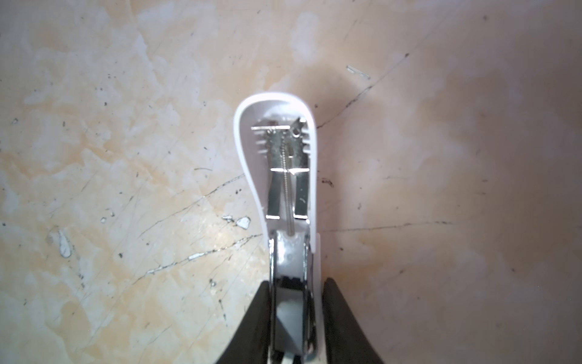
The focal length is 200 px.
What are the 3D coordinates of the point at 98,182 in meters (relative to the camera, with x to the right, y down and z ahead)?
(-0.119, 0.003, 0.122)

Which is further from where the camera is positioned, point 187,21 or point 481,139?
point 187,21

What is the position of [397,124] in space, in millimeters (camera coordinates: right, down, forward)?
(48, -23, 95)

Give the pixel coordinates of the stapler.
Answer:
(276, 164)

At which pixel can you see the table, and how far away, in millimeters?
[126,158], 119 millimeters

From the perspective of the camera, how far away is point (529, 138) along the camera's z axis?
87mm

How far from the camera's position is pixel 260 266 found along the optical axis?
10.6 cm

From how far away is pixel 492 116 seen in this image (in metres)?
0.089

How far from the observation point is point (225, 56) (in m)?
0.110

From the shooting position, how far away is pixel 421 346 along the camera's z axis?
93 mm

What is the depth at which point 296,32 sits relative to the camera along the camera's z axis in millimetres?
103

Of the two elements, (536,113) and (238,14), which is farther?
(238,14)

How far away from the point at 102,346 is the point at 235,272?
96mm

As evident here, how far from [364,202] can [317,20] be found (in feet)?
0.287

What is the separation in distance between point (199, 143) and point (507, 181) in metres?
0.148

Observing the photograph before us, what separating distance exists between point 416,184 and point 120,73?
17.3cm

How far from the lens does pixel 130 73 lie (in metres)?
0.119

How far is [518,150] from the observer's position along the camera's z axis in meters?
0.087

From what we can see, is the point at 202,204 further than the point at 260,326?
Yes
